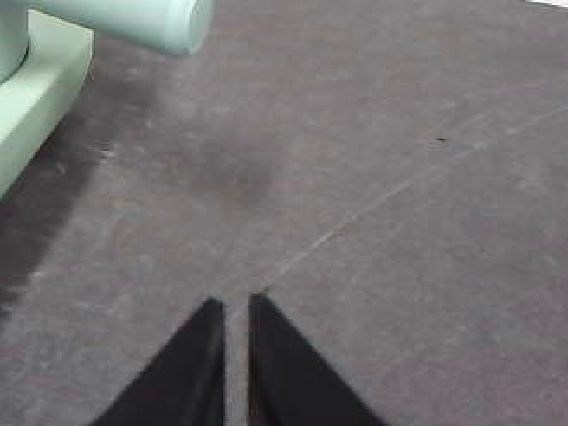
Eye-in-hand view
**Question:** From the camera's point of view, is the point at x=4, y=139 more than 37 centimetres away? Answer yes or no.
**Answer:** no

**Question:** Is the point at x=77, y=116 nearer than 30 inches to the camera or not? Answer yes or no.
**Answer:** yes

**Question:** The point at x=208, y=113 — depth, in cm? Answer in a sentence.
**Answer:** The camera sees the point at x=208, y=113 at a depth of 44.1 centimetres.

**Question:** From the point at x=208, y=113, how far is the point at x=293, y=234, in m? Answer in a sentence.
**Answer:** Taking depth into account, the point at x=208, y=113 and the point at x=293, y=234 are 0.112 metres apart.

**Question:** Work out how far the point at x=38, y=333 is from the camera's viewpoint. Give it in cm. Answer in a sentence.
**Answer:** Relative to the camera, the point at x=38, y=333 sits at a depth of 28.9 centimetres.

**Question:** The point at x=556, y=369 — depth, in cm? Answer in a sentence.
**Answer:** From the lens, the point at x=556, y=369 is about 32.5 centimetres away.

